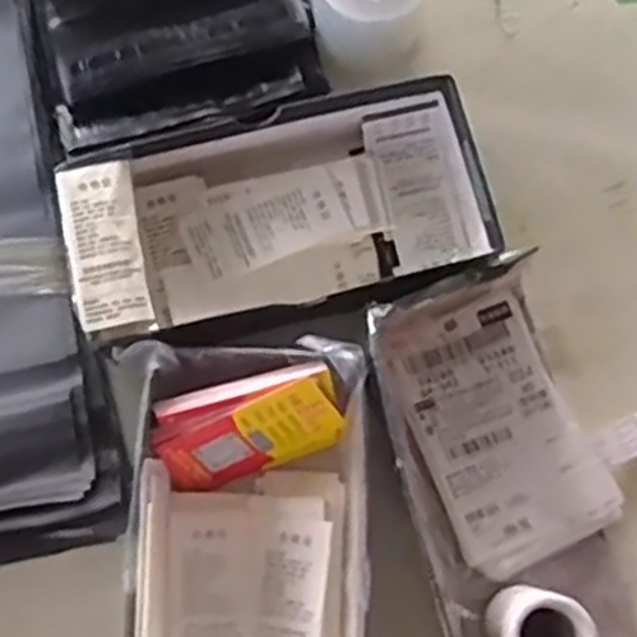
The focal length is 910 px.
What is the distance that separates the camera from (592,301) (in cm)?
54.3

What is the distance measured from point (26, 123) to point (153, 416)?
0.657 ft

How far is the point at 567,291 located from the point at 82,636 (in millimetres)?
333

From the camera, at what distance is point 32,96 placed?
53.0cm

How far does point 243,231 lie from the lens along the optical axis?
1.649ft

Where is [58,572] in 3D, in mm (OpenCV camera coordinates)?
(-144, 140, 492)

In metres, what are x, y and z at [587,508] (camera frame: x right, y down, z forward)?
(0.143, 0.102, 0.507)

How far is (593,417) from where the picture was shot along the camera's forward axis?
1.722ft

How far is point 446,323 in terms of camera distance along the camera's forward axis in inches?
20.66

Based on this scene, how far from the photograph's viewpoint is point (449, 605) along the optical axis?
48.4cm

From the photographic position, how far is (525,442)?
20.28 inches

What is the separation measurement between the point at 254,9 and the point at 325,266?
0.522ft

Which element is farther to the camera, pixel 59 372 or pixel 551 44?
pixel 551 44

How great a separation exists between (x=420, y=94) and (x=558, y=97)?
0.334ft

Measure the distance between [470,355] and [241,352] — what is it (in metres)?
0.137

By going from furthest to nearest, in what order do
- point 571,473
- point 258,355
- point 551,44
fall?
point 551,44 → point 571,473 → point 258,355

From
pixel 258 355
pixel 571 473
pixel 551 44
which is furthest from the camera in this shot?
pixel 551 44

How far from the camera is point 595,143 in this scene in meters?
0.561

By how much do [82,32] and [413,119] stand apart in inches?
8.79

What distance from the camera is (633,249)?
1.813ft

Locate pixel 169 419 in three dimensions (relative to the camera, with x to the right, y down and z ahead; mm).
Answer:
(-77, 51, 459)

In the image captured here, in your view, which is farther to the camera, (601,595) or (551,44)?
(551,44)
